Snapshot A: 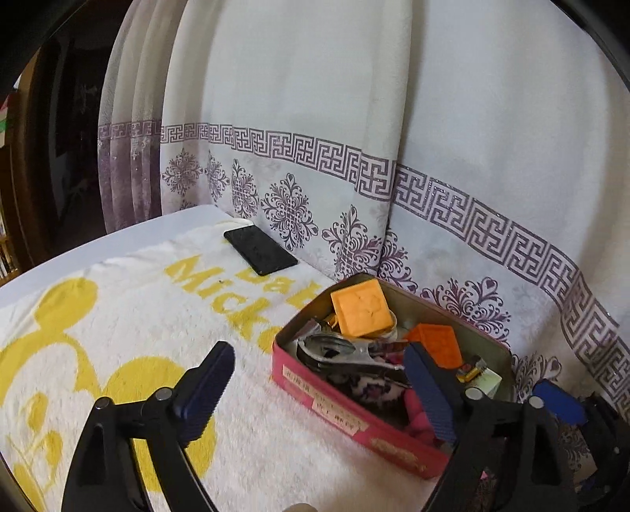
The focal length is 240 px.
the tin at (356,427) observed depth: 176 mm.
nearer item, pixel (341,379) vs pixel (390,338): Pixel (341,379).
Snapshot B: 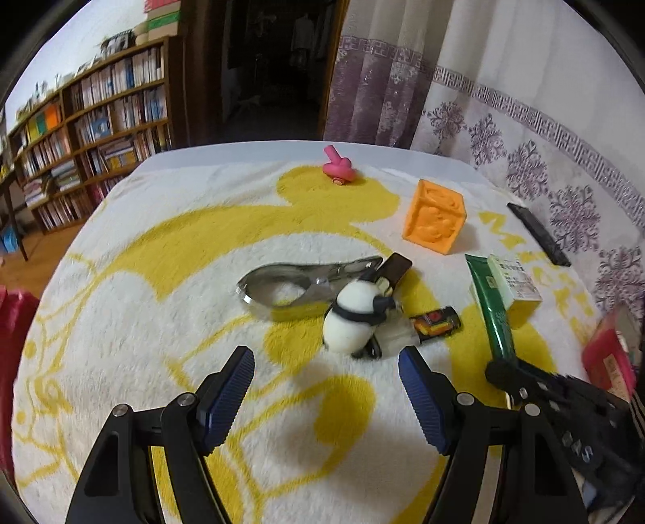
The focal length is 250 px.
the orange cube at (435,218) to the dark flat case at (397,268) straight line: 80 mm.
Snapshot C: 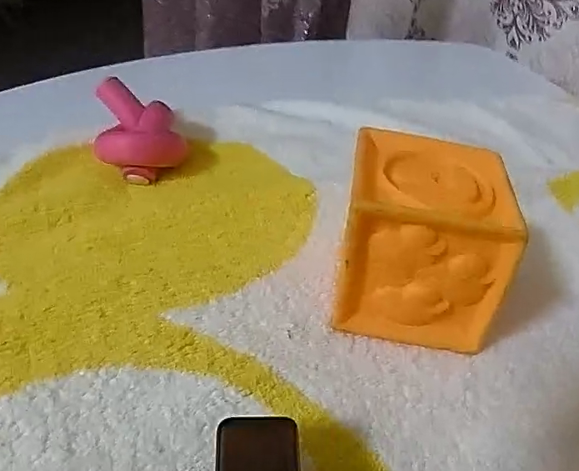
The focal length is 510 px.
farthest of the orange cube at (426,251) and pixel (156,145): Pixel (156,145).
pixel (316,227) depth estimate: 218 mm.
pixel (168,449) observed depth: 131 mm.
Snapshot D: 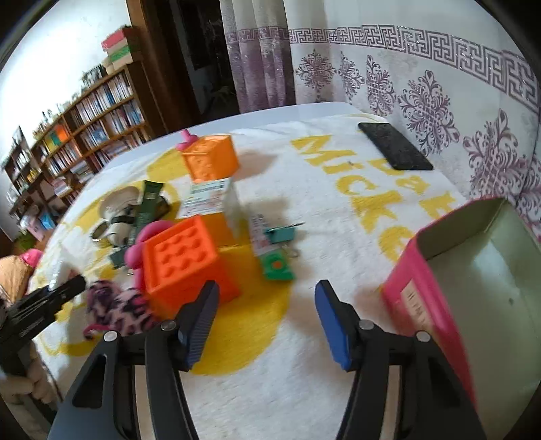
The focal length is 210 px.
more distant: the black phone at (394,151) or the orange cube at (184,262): The black phone.
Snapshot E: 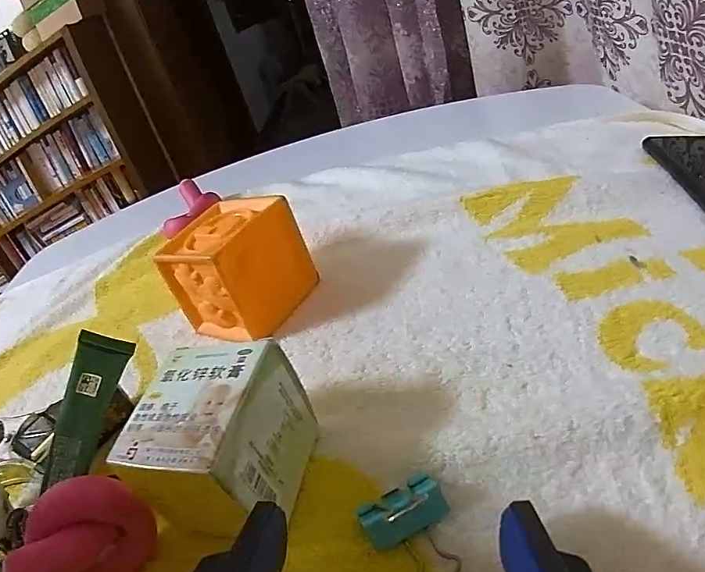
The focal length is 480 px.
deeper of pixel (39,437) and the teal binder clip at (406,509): Pixel (39,437).
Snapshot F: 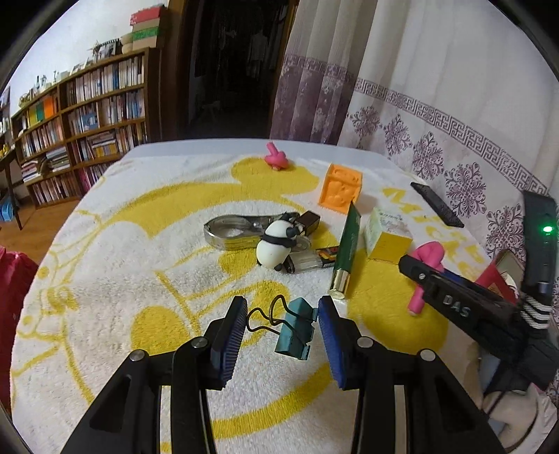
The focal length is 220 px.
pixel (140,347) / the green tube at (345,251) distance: 212 mm.
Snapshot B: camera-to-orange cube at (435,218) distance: 221 mm.
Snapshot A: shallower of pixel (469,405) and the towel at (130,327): Pixel (469,405).
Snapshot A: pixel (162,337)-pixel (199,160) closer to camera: Pixel (162,337).
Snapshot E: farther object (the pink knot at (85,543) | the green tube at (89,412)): The green tube.
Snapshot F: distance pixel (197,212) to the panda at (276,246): 131 mm.
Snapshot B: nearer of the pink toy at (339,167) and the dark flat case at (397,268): The dark flat case.
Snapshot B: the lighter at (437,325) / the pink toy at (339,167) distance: 238 mm.
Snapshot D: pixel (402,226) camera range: 173 mm.
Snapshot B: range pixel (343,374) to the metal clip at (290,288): 76 mm.
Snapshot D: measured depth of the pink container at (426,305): 82 mm.
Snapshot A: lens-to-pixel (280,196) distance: 413 mm.
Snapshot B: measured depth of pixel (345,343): 142 mm.
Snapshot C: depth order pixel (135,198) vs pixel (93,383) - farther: Pixel (135,198).
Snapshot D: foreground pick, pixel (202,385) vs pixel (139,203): Pixel (202,385).
